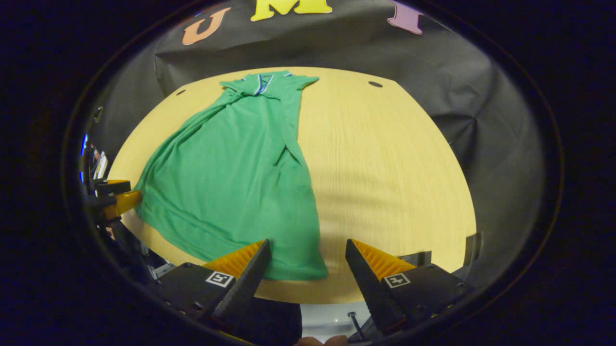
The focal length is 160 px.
Q1. Work out how far the point at <342, 67> is from the camera's viewpoint. Roughly is fine.
A1. Somewhere near 487 millimetres.

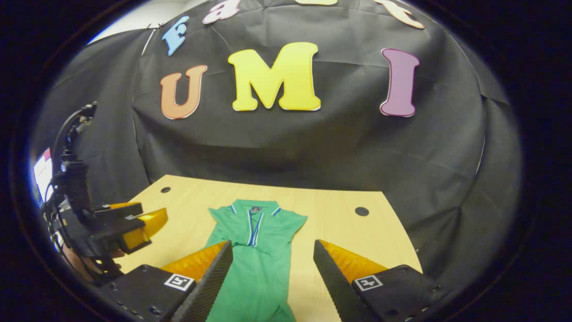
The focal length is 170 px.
Q2. Work out how far the point at <187, 116> is from the camera's viewpoint. Roughly is fine.
A2. Somewhere near 638 millimetres.

